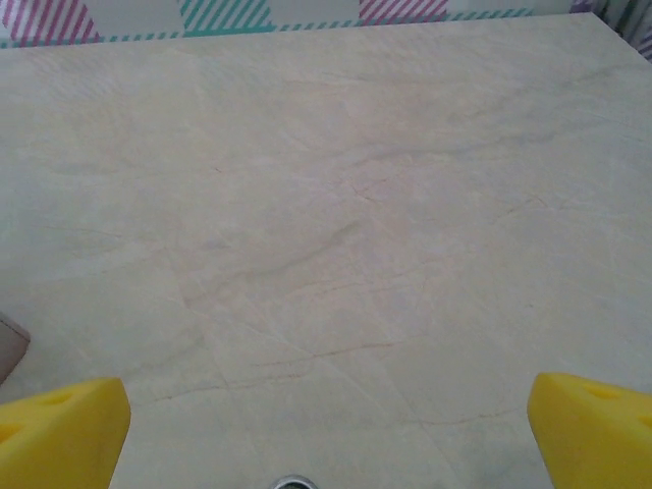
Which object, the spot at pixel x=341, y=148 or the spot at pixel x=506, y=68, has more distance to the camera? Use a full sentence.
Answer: Between the spot at pixel x=341, y=148 and the spot at pixel x=506, y=68, the more distant from the lens is the spot at pixel x=506, y=68.
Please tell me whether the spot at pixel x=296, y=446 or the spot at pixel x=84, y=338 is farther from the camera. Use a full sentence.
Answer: Given the spot at pixel x=296, y=446 and the spot at pixel x=84, y=338, the farther one from the lens is the spot at pixel x=84, y=338.
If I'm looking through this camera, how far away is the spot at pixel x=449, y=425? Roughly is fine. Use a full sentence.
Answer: The distance from the camera to the spot at pixel x=449, y=425 is 148 mm.
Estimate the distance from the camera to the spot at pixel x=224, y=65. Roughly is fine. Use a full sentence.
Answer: The distance between the lens and the spot at pixel x=224, y=65 is 332 mm.
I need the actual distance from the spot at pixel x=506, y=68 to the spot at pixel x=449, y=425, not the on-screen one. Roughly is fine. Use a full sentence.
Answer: The straight-line distance between the spot at pixel x=506, y=68 and the spot at pixel x=449, y=425 is 279 mm.
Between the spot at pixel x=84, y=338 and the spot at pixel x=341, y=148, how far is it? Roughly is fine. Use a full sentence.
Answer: Measured in 3D, the distance from the spot at pixel x=341, y=148 to the spot at pixel x=84, y=338 is 176 mm.
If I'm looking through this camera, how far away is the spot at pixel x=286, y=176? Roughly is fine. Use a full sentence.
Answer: From the lens, the spot at pixel x=286, y=176 is about 239 mm away.
